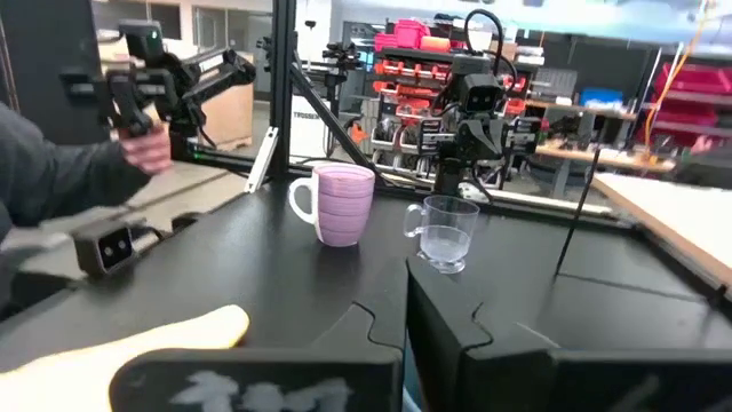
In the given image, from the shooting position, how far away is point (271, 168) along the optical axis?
0.787 metres

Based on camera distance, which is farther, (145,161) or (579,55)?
(579,55)

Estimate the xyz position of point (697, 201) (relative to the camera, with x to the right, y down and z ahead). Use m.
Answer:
(0.339, -0.006, 0.378)

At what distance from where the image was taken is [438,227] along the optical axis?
1.566 ft

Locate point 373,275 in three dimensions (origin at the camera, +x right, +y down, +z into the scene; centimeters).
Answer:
(0.6, 8.4, 46.2)

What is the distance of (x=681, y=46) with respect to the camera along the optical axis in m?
3.233

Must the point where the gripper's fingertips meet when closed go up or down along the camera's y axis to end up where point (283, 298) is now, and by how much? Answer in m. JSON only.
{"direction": "down", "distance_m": 0.079}

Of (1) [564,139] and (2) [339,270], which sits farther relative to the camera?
(1) [564,139]

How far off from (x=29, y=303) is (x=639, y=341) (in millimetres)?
632

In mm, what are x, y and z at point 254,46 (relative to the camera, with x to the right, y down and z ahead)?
(-1295, -1830, 4189)

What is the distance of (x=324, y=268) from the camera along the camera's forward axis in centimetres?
46.3

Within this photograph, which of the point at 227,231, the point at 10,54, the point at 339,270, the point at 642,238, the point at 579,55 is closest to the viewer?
the point at 339,270

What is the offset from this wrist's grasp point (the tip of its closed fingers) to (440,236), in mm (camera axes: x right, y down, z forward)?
(83, 19, 369)

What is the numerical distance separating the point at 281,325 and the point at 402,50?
2.157 meters

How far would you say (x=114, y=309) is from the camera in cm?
34.6

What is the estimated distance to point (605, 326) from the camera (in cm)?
41.2

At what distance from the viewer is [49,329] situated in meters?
0.314

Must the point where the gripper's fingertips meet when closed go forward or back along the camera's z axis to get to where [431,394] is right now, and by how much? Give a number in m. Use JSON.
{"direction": "back", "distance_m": 0.033}

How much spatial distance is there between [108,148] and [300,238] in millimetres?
326

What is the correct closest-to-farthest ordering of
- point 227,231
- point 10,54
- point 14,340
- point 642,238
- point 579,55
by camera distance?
point 14,340
point 227,231
point 642,238
point 10,54
point 579,55

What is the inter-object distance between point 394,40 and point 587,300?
2215 millimetres

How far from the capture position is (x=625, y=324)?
422 millimetres

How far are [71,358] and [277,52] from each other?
0.598 metres

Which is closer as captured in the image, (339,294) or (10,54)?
(339,294)

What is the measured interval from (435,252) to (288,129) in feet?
1.445

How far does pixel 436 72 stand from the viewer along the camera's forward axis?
2.212 metres

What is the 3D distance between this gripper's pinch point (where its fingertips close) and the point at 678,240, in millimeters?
285
